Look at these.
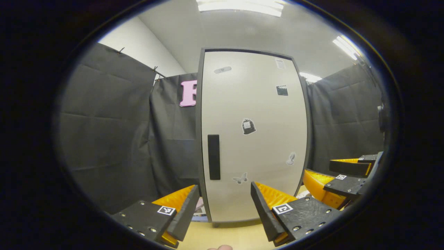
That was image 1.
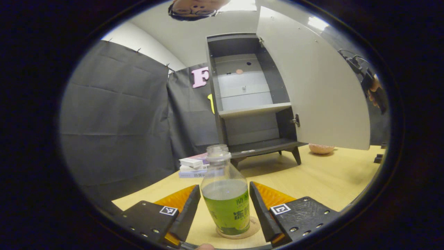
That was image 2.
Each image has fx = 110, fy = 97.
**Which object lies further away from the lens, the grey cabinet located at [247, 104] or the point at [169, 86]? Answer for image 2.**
point at [169, 86]

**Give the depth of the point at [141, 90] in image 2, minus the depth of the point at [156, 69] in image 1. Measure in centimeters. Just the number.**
-21

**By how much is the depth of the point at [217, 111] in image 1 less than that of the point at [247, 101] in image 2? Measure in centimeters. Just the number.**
45

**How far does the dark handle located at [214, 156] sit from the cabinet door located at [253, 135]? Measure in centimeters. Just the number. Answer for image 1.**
13

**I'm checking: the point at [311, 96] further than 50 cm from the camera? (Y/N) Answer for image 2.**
N.

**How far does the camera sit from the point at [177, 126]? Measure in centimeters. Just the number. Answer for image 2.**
113

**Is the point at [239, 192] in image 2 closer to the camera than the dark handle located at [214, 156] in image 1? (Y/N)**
Y.

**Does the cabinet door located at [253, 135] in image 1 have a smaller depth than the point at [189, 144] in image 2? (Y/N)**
Y.

